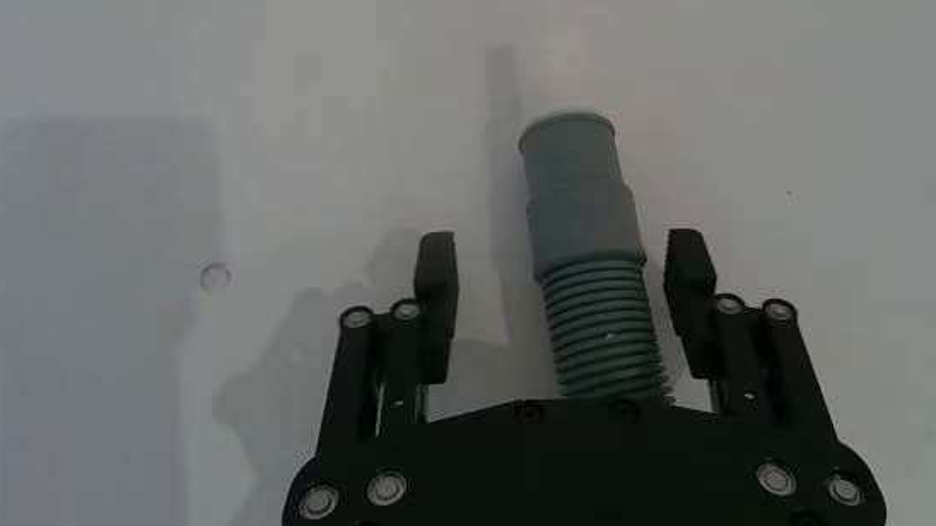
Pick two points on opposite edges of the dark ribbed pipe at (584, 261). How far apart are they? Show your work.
Real span ≈ 2.7 cm
Edge pixels: (533, 271), (644, 251)
Apparent span = √((644 − 533)² + (271 − 251)²) = 113 px
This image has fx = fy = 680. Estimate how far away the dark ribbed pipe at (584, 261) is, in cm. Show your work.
Distance from the camera = focal length × real span / apparent span = 680 × 2.7 / 113 = 16.2 cm
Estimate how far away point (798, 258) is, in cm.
18.1
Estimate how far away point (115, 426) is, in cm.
15.5
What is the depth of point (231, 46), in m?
0.189
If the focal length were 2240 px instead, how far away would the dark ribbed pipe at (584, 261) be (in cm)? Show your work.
Distance from the camera = focal length × real span / apparent span = 2240 × 2.7 / 113 = 53.5 cm
